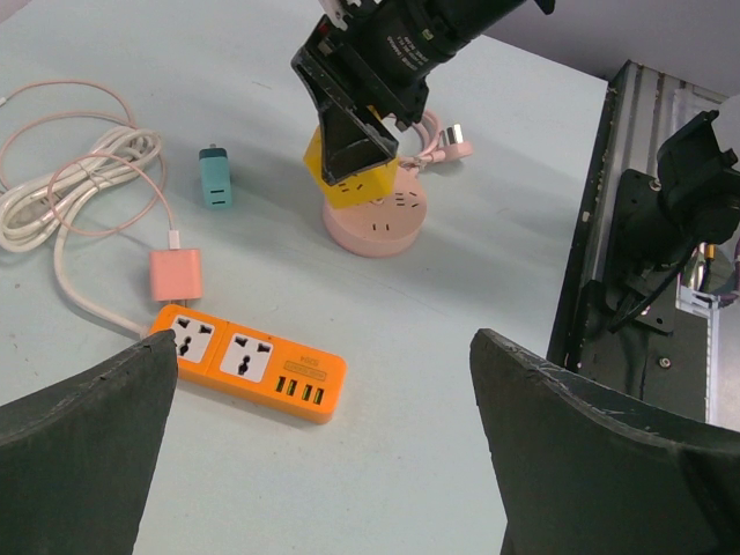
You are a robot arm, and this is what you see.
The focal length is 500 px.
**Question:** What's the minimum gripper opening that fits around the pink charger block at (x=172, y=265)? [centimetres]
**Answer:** 4.2cm

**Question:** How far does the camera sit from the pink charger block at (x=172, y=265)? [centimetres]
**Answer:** 41.7cm

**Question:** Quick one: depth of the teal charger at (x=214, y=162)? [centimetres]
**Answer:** 46.9cm

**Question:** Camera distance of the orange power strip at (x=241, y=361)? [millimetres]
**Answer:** 393mm

